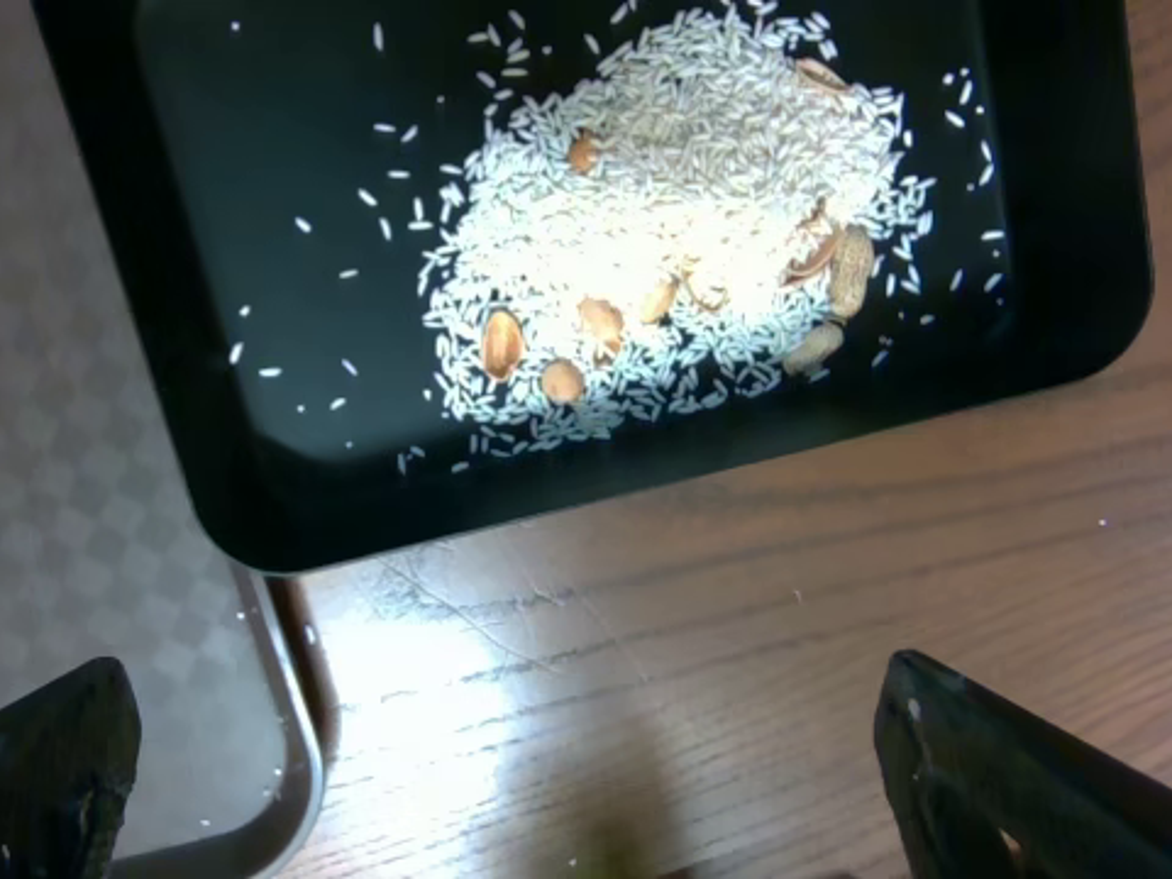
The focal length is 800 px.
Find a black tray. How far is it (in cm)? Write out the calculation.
Location: (206, 367)
Endpoints: (125, 289), (1151, 289)
Apparent size = 1151 - 125 = 1026 px
Actual size ≈ 28.3 cm
Depth = focal length * actual size / apparent size = 800 * 28.3 / 1026 = 22.1 cm
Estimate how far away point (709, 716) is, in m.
0.279
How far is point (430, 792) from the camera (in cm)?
28.1
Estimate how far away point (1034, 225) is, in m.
0.242
